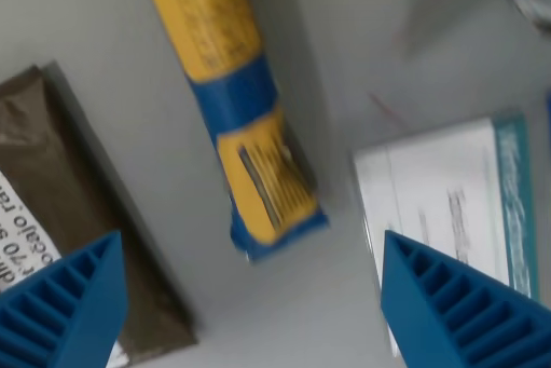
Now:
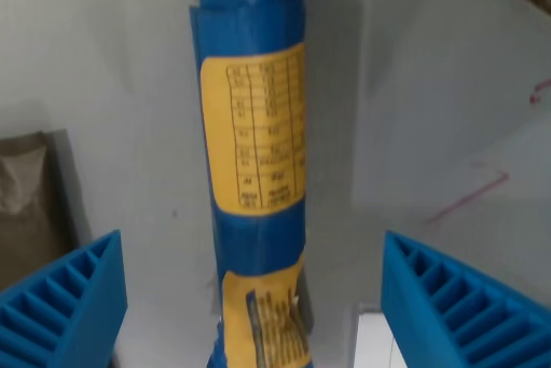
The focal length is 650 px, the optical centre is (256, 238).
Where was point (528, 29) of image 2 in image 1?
out of view
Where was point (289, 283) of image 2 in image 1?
[271, 131]
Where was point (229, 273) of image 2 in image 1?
[218, 137]
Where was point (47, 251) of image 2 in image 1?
[69, 169]
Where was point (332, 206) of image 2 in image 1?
[299, 61]
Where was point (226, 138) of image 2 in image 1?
[176, 11]
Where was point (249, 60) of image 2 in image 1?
out of view
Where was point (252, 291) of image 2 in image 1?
[242, 146]
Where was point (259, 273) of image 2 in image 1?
[240, 126]
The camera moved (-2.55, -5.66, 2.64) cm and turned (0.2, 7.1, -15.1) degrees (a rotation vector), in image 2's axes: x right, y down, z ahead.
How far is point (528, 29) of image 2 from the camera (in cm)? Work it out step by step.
Same point in image 1: out of view, so can't triangulate
Estimated depth ≈ 21.4 cm
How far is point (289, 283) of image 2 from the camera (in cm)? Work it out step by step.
Same point in image 1: (271, 131)
Lens distortion: small
With the camera's turn undone = (271, 131) rotated by (-0.2, -7.1, 15.1) degrees = (218, 130)
Shift in y = 130 - 283 = -153 px
Pixels from centre = 130 - 238 = -108 px
Depth = (focal length * move down - pixels from centre * move ahead) / shift = (650 * (-5.66) - (-108) * 2.64) / (-153) = (-3679 - (-285.12)) / (-153) = -3393.88 / (-153) = 22.2 cm
